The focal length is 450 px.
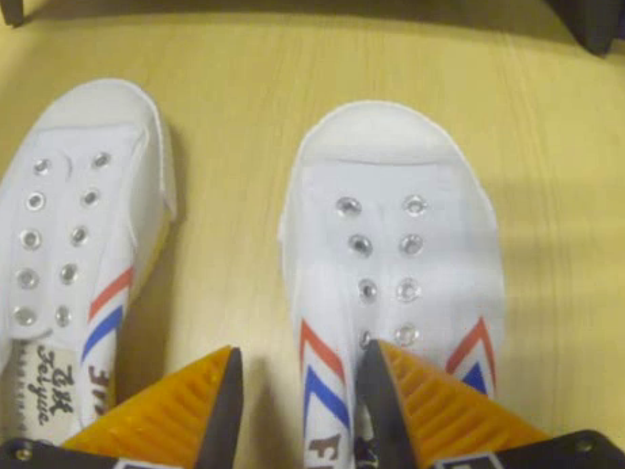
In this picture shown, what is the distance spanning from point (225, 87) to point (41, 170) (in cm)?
11.6

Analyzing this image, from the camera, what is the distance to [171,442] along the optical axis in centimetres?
9.6

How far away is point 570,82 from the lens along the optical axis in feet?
0.727

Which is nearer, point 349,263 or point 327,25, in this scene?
point 349,263

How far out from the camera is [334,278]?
0.151 meters

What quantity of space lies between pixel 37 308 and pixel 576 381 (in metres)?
0.228

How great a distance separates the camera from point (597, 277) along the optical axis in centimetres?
17.7

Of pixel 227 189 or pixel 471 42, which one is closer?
pixel 227 189

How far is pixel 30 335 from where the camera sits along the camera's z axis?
0.457 feet

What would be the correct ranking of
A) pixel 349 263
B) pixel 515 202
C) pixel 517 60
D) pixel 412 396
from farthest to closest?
pixel 517 60, pixel 515 202, pixel 349 263, pixel 412 396

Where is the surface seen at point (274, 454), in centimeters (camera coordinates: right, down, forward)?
(-1.4, 10.4, 15.9)

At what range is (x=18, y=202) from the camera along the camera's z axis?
0.509 feet

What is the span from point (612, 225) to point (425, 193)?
0.111 metres

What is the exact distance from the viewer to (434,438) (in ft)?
0.317

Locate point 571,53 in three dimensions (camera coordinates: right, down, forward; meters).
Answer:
(0.178, -0.131, 0.232)

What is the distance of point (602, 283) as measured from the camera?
0.175m

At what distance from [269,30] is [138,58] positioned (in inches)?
3.45

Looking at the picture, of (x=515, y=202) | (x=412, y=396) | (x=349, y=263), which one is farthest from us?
(x=515, y=202)

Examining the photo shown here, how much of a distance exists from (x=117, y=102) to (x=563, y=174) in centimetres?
22.7

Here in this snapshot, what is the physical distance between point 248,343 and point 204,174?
0.311 ft

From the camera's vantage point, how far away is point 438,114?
0.705 feet

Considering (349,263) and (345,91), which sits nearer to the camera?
(349,263)

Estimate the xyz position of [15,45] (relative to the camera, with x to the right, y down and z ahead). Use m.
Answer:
(-0.241, -0.164, 0.259)
